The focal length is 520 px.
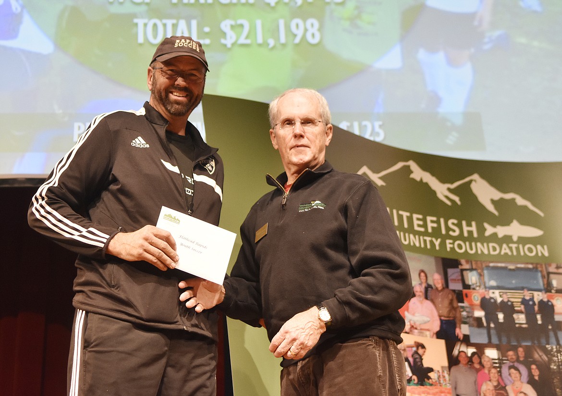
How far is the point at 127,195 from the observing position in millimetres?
1615

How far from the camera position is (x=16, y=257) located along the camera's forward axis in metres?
3.06

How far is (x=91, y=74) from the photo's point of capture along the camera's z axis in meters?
2.75

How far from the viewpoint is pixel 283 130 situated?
6.22 feet

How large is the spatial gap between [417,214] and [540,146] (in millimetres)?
880

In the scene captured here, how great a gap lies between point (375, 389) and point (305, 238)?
478 millimetres

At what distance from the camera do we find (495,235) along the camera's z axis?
2.68 meters

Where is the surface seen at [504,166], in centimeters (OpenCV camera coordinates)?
(120, -17, 280)

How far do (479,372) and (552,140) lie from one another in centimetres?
138

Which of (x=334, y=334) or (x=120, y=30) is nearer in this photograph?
(x=334, y=334)

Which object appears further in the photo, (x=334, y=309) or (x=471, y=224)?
(x=471, y=224)

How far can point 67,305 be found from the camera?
3.05 meters

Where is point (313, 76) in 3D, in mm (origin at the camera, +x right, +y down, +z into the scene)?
(179, -670, 2883)

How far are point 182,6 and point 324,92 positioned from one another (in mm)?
922

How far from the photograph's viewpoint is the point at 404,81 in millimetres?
2947

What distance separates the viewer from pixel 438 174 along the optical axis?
2.75 metres

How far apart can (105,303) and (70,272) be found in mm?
1803

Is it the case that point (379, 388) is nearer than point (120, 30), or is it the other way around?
point (379, 388)

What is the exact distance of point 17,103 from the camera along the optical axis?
265 centimetres

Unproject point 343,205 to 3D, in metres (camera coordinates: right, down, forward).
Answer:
(0.20, 0.02, 1.63)

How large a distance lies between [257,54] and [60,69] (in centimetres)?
104
